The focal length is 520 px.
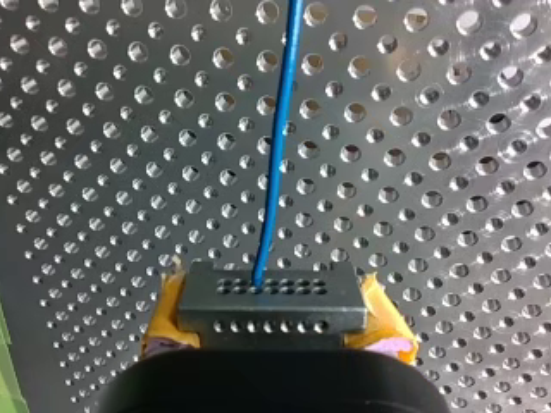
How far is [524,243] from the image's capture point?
0.826ft

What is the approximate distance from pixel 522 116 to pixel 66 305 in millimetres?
287

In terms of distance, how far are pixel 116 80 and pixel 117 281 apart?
0.426 ft

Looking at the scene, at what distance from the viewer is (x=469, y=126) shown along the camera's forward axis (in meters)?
0.227

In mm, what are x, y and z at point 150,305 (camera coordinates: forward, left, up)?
(323, 79, -62)

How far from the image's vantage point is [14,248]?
32.0 cm

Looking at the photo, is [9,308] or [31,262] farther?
[9,308]

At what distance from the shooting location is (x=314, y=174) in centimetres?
25.3

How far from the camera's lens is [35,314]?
0.350 m

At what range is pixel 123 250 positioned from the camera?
11.93 inches

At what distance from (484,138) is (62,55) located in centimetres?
19.6

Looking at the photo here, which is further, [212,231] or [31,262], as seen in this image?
[31,262]

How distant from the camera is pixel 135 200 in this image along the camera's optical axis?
0.926 feet

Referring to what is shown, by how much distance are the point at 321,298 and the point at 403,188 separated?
0.147m

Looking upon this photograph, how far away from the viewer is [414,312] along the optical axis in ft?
0.939

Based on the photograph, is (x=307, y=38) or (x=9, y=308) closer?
(x=307, y=38)

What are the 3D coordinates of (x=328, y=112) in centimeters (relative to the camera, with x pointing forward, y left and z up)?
(23.6, -2.4, 4.2)

